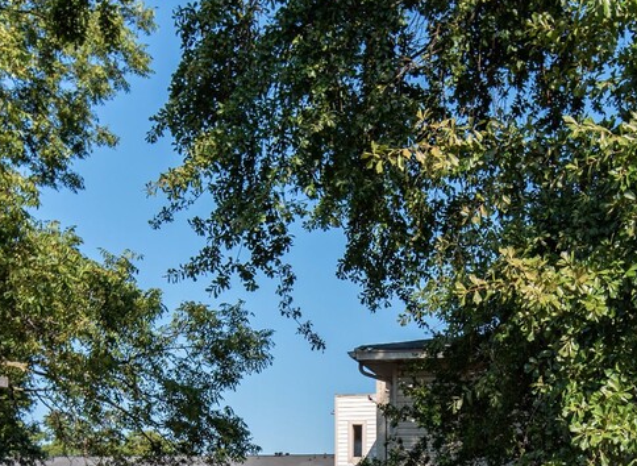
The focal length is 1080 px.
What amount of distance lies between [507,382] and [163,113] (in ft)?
16.4

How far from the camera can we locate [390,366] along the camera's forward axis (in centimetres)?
2273

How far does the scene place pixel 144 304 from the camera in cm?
1729

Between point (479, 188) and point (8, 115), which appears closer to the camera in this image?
point (479, 188)

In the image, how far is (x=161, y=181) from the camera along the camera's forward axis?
1150cm

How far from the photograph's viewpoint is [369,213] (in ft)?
37.8

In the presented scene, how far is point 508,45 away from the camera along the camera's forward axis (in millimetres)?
11427

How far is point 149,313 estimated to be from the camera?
17594mm

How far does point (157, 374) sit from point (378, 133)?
798 centimetres

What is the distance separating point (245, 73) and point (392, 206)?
206 centimetres

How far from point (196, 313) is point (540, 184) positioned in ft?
32.4

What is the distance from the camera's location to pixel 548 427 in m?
9.50

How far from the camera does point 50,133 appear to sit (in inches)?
726

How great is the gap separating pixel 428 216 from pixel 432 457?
5.28 meters

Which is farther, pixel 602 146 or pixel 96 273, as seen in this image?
pixel 96 273

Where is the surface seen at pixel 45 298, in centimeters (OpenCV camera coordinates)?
(-379, 91, 1491)

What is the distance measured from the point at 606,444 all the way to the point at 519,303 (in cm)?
127

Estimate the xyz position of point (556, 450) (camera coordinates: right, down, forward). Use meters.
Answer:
(2.12, 1.94, 9.49)

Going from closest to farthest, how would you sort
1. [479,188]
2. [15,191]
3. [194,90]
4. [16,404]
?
[479,188]
[194,90]
[15,191]
[16,404]

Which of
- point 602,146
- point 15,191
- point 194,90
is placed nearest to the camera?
point 602,146

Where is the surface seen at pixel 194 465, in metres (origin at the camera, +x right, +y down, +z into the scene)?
(-2.29, 4.27, 19.59)

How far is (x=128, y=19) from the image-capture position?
24868 mm

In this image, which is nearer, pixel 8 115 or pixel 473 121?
pixel 473 121
